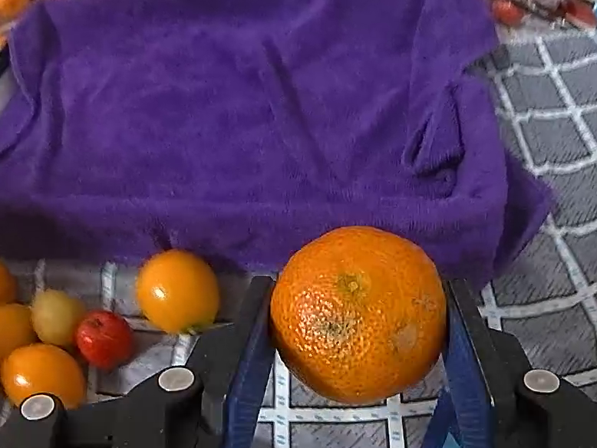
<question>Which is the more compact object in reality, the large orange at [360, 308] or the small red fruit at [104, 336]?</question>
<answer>the small red fruit</answer>
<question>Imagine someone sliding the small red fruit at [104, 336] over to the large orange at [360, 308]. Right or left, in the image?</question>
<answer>right</answer>
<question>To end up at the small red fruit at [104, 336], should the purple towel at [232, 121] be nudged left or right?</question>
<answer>left</answer>
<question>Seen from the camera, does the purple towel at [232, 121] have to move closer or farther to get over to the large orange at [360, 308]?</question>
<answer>closer</answer>
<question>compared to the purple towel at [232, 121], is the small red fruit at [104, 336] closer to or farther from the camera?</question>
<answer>closer</answer>
